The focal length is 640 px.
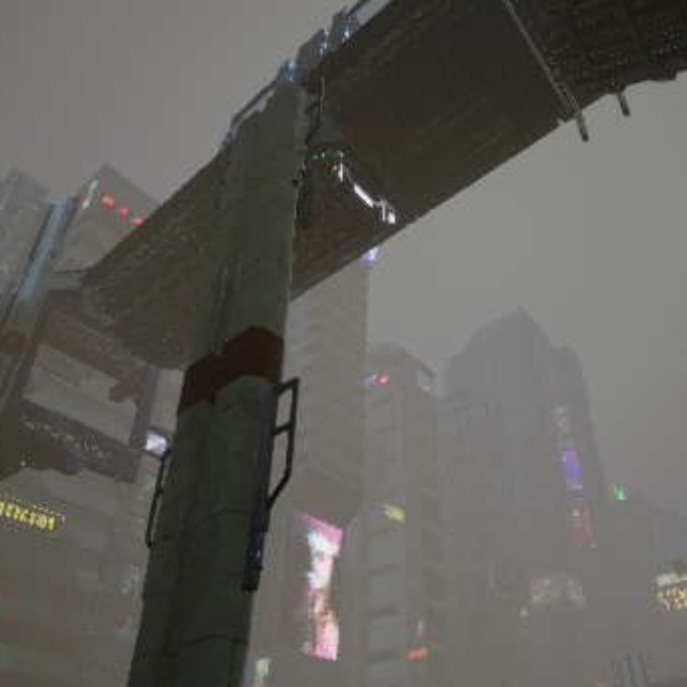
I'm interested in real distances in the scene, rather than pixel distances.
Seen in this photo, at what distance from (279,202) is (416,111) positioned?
24.2 feet

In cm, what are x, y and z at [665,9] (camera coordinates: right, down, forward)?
(690, -697, 1423)

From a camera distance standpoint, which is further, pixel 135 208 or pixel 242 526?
pixel 135 208

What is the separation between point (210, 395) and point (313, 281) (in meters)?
13.4

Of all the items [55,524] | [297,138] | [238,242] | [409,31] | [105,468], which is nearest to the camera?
[238,242]

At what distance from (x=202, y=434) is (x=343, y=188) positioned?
11.0 metres

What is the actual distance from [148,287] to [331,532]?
175 ft

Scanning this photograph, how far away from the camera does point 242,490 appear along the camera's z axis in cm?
974

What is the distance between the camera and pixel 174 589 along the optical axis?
31.4 ft

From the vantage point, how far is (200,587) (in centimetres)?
904

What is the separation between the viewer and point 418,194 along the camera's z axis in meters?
21.7

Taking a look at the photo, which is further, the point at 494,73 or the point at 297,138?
the point at 494,73

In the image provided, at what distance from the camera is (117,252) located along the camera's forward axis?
2529cm

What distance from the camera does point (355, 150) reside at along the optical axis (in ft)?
64.2

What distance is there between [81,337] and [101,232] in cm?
3251

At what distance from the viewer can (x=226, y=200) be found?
1593 cm

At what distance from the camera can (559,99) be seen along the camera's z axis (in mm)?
19028

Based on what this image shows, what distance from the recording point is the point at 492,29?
700 inches

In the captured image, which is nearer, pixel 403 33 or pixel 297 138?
pixel 297 138

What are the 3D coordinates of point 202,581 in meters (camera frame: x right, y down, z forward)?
(-2.00, 3.45, 9.08)

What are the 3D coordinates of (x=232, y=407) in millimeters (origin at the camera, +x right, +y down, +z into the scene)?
(-1798, 1142, 10881)

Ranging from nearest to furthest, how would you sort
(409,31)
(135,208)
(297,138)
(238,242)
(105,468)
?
(238,242) → (297,138) → (409,31) → (105,468) → (135,208)

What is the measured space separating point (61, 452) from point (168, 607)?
1878 centimetres
